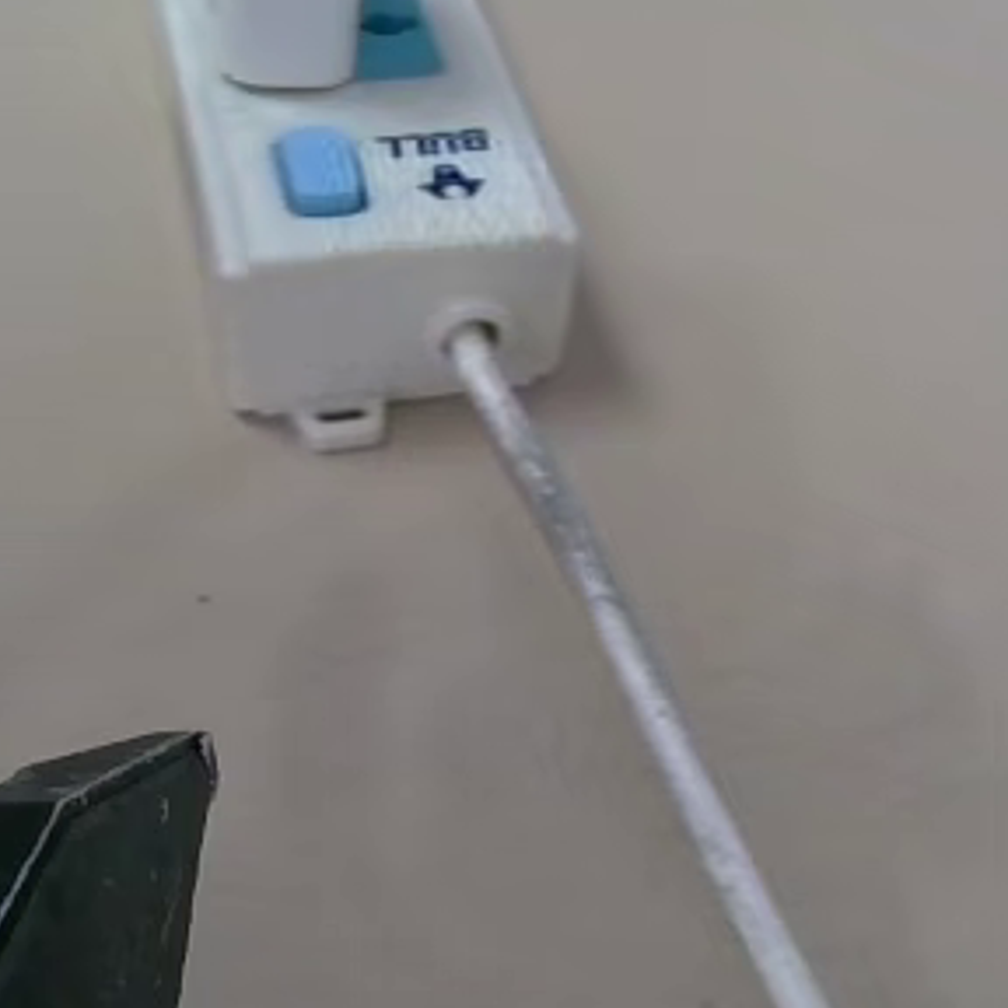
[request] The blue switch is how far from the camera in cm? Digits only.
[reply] 22.0
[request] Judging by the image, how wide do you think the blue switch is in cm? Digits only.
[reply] 1.4
